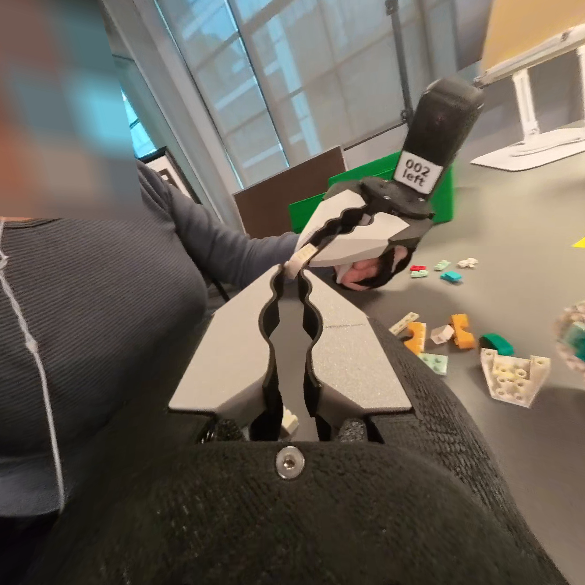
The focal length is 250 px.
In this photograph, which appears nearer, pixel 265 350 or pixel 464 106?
pixel 265 350

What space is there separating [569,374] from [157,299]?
372 mm

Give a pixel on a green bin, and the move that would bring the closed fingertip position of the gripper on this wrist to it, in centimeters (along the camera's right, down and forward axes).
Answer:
(443,204), offset (22.7, -11.8, 21.5)

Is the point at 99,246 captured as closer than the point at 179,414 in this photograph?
No

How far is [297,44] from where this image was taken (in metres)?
2.369

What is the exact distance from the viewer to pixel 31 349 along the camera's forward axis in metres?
0.206

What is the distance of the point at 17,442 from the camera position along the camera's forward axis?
0.712 feet

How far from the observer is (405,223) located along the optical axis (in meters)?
0.206

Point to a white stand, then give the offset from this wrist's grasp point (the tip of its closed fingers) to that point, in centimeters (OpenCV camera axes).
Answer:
(538, 148), offset (47.4, -26.3, 32.0)

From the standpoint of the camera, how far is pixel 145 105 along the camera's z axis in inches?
105.62

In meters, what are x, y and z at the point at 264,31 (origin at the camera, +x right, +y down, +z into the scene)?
(-0.272, -2.549, 2.398)

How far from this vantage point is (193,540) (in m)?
0.041

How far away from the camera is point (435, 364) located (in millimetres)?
181

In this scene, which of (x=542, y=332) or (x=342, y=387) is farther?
(x=542, y=332)

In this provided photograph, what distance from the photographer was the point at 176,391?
2.70 inches

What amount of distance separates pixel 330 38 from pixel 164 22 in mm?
1766

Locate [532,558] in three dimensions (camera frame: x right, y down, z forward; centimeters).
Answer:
(4.1, 4.5, 4.1)

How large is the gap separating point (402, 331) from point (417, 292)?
0.061 metres

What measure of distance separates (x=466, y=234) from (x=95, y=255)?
17.65 inches

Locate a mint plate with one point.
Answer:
[435, 362]
